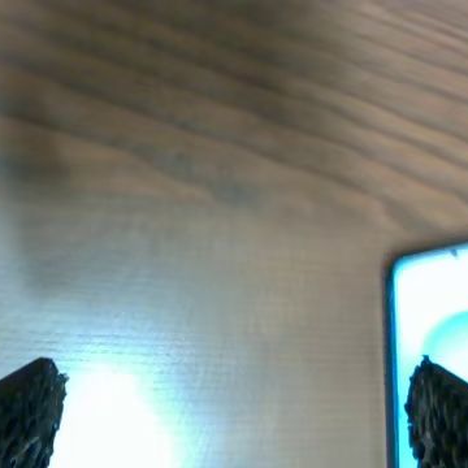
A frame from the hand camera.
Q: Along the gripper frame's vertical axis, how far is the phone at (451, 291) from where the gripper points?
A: 4.0 centimetres down.
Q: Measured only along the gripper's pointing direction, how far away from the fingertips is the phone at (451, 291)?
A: Approximately 9.7 centimetres.
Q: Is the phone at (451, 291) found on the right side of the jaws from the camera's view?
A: yes
